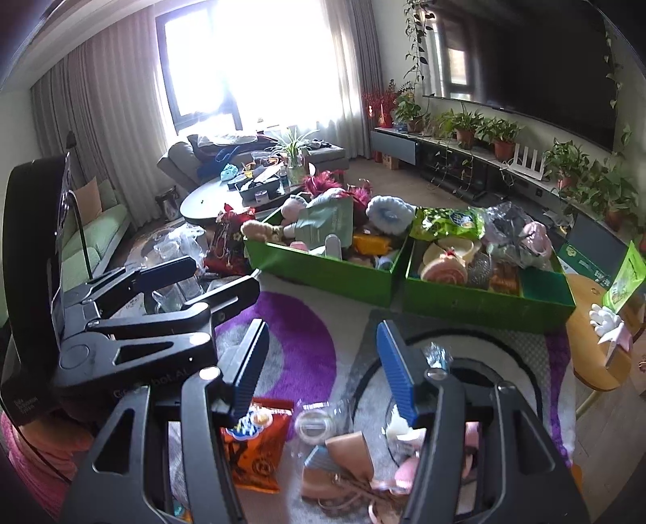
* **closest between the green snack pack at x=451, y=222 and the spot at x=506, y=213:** the spot at x=506, y=213
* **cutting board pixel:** cutting board not found
